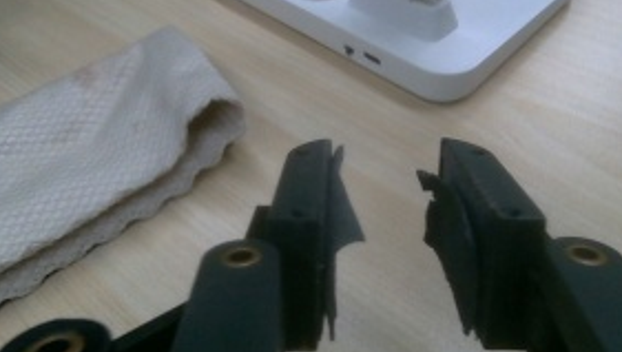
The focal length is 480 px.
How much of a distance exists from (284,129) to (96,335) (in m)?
0.136

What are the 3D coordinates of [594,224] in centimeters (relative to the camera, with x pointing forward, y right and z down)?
(15.0, 9.1, 1.6)

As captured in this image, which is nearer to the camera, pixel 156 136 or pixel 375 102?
pixel 156 136

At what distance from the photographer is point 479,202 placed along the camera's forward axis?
0.249ft

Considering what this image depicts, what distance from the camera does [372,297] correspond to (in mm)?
143

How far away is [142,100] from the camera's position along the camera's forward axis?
0.181 meters

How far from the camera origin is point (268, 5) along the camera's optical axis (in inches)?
8.89

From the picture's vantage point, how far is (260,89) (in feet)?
0.665

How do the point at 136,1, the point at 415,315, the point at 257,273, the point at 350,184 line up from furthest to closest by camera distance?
the point at 136,1
the point at 350,184
the point at 415,315
the point at 257,273

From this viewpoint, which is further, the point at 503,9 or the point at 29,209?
the point at 503,9

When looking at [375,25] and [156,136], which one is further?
[375,25]

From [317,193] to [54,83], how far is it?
17.2cm

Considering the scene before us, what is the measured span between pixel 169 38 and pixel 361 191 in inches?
4.03

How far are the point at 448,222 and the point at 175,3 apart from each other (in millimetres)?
212

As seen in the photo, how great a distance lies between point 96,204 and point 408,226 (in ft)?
0.342

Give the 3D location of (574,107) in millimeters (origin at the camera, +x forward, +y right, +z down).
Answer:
(182, 104, -27)

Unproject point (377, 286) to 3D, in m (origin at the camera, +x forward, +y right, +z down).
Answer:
(0.145, 0.020, 0.033)

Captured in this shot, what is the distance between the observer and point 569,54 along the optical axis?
0.201 m

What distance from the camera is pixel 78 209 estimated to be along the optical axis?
0.168 metres

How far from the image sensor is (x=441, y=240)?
0.089 metres

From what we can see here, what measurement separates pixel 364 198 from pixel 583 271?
0.103 meters

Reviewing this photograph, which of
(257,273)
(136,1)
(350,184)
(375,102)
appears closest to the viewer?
(257,273)

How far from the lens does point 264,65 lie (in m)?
0.212
